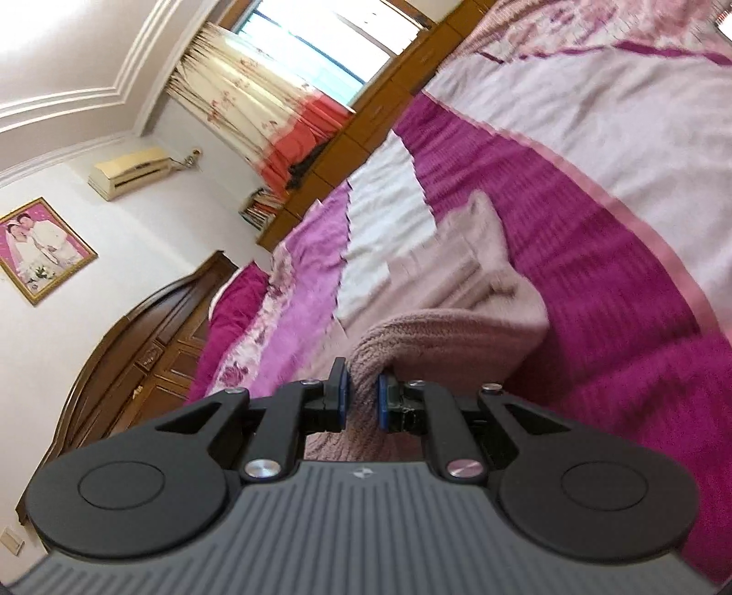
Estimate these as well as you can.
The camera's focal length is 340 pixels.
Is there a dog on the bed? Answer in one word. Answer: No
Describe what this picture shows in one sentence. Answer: A gripper holds part of a dusty-pink knitted garment over a bed with purple and white bedding, in a bedroom with a wooden headboard, a curtained window and a framed portrait on the wall.
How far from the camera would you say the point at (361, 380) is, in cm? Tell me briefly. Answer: Roughly 13 cm.
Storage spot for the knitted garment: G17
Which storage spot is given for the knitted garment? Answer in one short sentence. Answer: The knitted garment's storage spot is G17.
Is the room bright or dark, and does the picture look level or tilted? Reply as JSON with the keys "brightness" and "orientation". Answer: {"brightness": "bright", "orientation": "tilted"}
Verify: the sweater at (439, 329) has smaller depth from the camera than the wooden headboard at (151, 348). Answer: Yes.
